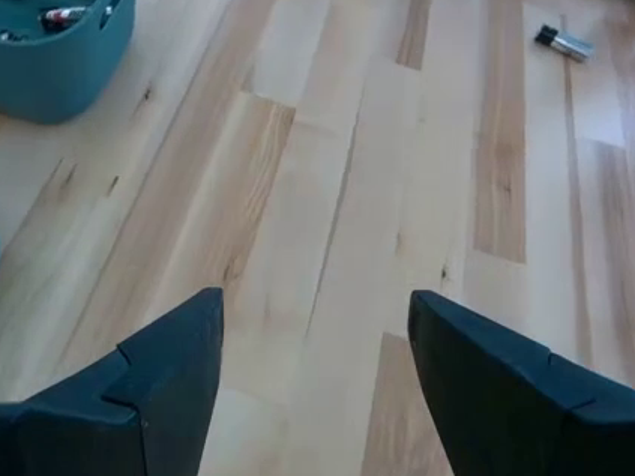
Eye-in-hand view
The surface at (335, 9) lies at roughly 41.8cm from the camera.
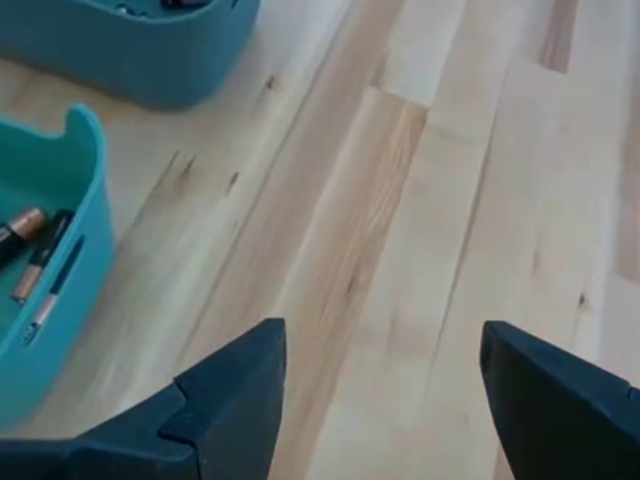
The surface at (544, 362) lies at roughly 8.1cm from the camera.
